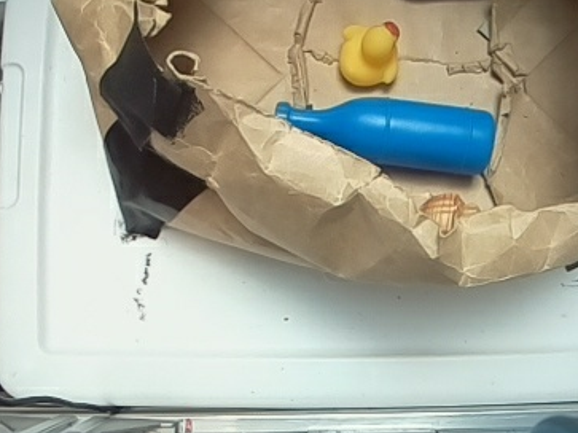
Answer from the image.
The camera sees the blue bottle at (395, 134) at a depth of 26.5 cm.
The range from the camera to the duck at (368, 51) is 27.6 cm.
The distance between the lens and the spot at (475, 131) is 26.2 cm.
The spot at (347, 308) is at a depth of 26.8 cm.
The camera sees the spot at (495, 400) at a depth of 25.2 cm.
The depth of the spot at (132, 398) is 26.9 cm.
The range from the camera to the spot at (475, 35) is 29.6 cm.
